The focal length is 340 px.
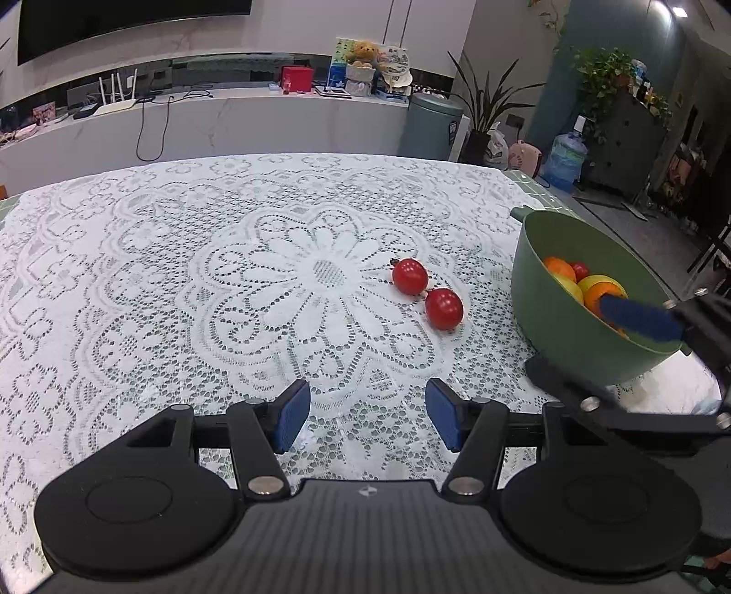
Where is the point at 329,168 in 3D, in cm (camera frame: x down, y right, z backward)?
(-19.9, -5.4, -46.8)

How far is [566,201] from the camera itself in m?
1.917

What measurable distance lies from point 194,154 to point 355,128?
76.1cm

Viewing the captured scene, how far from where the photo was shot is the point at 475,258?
362 mm

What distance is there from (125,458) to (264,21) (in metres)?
1.787

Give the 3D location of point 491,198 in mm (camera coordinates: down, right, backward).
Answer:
(-172, 202, -509)

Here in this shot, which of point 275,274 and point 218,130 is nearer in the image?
point 275,274

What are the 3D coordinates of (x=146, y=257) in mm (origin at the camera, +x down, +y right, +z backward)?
(-45, -208, -272)

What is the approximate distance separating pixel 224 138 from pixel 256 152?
169 millimetres

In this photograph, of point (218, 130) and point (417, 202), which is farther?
point (218, 130)

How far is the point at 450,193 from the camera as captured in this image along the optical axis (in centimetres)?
48.6

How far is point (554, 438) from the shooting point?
7.0cm

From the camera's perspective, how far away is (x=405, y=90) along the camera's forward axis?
1528 millimetres

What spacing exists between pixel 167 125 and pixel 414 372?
1493mm

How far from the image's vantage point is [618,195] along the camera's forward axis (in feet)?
8.318

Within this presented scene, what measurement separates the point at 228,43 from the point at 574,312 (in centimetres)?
174.8

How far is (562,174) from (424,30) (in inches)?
54.15

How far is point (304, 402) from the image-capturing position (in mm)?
132

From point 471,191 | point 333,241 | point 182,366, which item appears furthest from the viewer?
point 471,191

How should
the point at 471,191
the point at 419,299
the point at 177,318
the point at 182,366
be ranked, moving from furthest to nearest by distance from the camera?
1. the point at 471,191
2. the point at 419,299
3. the point at 177,318
4. the point at 182,366

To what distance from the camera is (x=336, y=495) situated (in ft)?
0.182

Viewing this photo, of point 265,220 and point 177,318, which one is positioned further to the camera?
point 265,220

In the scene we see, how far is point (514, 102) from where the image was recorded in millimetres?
1829
